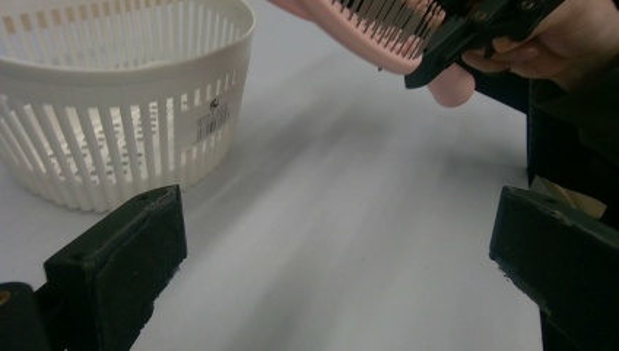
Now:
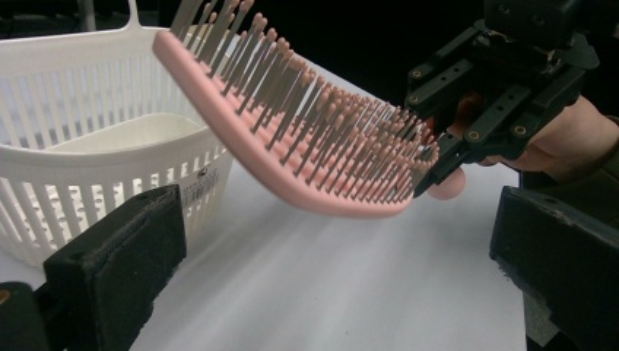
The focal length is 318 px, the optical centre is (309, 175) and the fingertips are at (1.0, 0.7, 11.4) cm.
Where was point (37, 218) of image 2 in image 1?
[61, 148]
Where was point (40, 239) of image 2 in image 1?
[65, 171]
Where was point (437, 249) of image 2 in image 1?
[440, 176]
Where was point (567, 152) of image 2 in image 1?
[577, 50]
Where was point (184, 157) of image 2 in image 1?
[197, 82]
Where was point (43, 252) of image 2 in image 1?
[67, 184]
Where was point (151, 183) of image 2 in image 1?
[166, 108]
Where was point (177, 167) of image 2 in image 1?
[190, 93]
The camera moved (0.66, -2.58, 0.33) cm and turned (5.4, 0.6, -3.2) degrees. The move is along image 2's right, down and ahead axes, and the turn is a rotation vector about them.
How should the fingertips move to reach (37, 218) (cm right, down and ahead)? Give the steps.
In image 1: (61, 148)
Lens distortion: small
With the camera's turn undone = (61, 148) rotated by (-5.4, -0.6, 3.2) degrees = (58, 164)
Disparity in y = 164 − 218 = -54 px
Pixels from centre = 164 − 175 = -11 px
Depth = (focal length × move down − pixels from centre × move ahead) / disparity = (318 × (-2.58) − (-11) × 0.33) / (-54) = (-820.44 − (-3.63)) / (-54) = -816.81 / (-54) = 15.1 cm
Right of the camera ≈ -13.1 cm
Down from the camera ≈ 2.1 cm
Offset = (right, down, depth) − fingertips = (-13.1, 2.1, 15.1) − (1.0, 0.7, 11.4) = (-14.1, 1.4, 3.7) cm
Is that point where the fingertips would close? no
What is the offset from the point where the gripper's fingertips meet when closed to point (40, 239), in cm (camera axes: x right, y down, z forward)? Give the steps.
In image 1: (65, 171)
Lens distortion: small
With the camera's turn undone = (65, 171) rotated by (-5.4, -0.6, 3.2) degrees = (59, 187)
Disparity in y = 187 − 239 = -52 px
Pixels from centre = 187 − 175 = 12 px
Depth = (focal length × move down − pixels from centre × move ahead) / disparity = (318 × (-2.58) − 12 × 0.33) / (-52) = (-820.44 − 3.96) / (-52) = -824.4 / (-52) = 15.9 cm
Right of the camera ≈ -13.7 cm
Down from the camera ≈ 3.2 cm
Offset = (right, down, depth) − fingertips = (-13.7, 3.2, 15.9) − (1.0, 0.7, 11.4) = (-14.7, 2.5, 4.5) cm
Is that point where the fingertips would close? no
